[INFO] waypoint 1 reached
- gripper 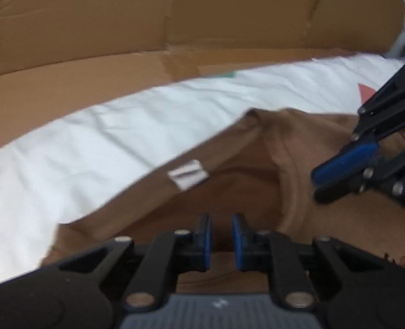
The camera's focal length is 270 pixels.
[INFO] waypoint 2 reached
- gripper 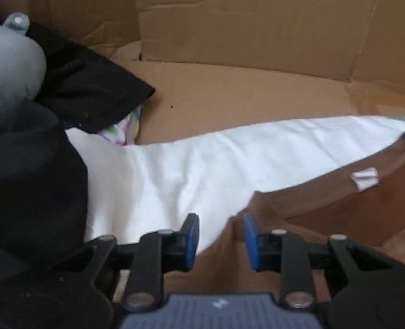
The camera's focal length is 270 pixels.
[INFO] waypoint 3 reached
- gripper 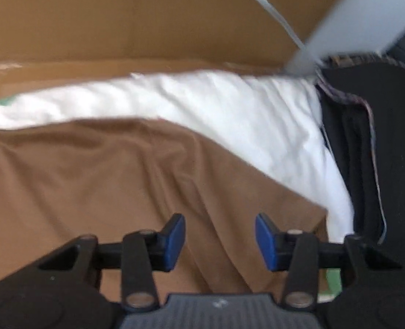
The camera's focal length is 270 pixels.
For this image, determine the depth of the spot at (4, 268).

About 18.6 cm.

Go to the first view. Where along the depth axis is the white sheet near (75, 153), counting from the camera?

It's roughly 19.9 cm from the lens.

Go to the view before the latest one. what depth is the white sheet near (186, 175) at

Estimated at 21.1 cm.

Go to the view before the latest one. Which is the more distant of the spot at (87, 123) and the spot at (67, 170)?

The spot at (87, 123), I'd say.

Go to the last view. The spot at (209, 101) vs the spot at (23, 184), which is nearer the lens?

The spot at (23, 184) is in front.

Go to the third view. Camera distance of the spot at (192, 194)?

The camera is 25.9 cm from the spot at (192, 194).

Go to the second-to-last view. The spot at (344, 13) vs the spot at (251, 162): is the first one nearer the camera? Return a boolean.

False

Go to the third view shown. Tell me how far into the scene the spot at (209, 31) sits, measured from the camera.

The depth is 29.9 cm.

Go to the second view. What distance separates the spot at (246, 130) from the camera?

About 23.8 cm.

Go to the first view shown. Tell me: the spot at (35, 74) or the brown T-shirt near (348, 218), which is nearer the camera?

It looks like the brown T-shirt near (348, 218) is nearer.

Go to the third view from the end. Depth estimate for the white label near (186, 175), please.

The camera is 19.8 cm from the white label near (186, 175).

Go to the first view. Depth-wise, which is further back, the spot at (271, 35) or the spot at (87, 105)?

My answer is the spot at (271, 35).

